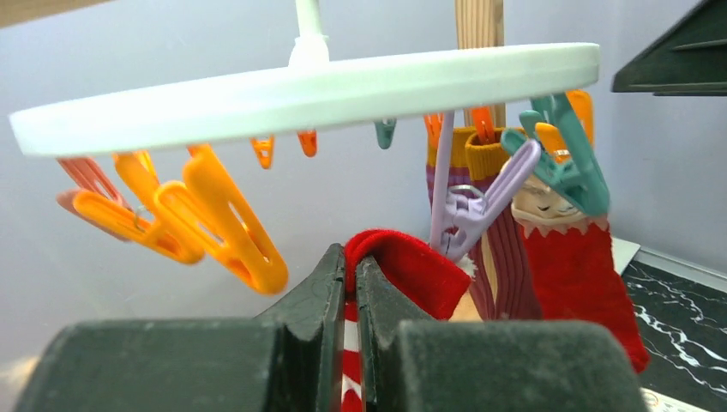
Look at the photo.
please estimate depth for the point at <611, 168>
About 65.4 centimetres.
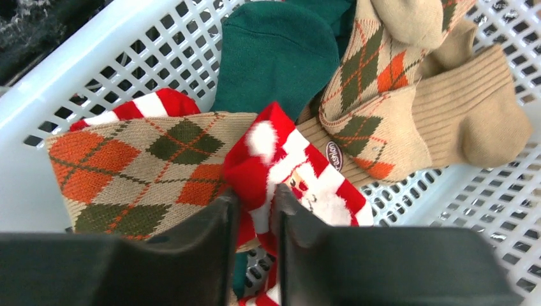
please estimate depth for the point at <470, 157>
About 22.0 centimetres.
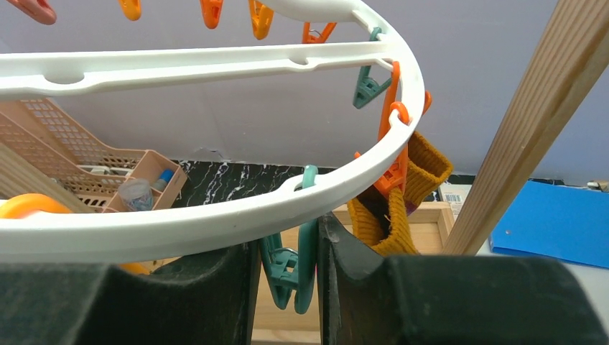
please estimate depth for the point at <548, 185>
About 57.6 centimetres.
